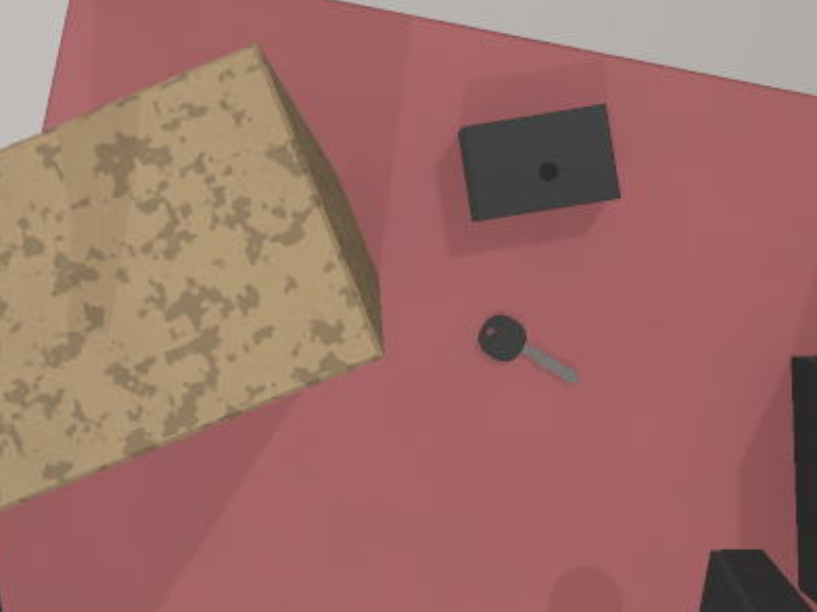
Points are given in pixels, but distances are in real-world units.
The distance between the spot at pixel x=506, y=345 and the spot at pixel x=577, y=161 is 88 millimetres.
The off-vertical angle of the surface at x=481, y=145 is 90°.
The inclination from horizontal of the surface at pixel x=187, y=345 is 0°.
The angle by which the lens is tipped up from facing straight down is 5°.
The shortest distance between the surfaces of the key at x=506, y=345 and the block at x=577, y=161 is 44 millimetres.
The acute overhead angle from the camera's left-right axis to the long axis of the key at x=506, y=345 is 29°.
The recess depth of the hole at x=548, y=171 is 9 millimetres.
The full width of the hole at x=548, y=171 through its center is 8 millimetres.
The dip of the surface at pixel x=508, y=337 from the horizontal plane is 0°.
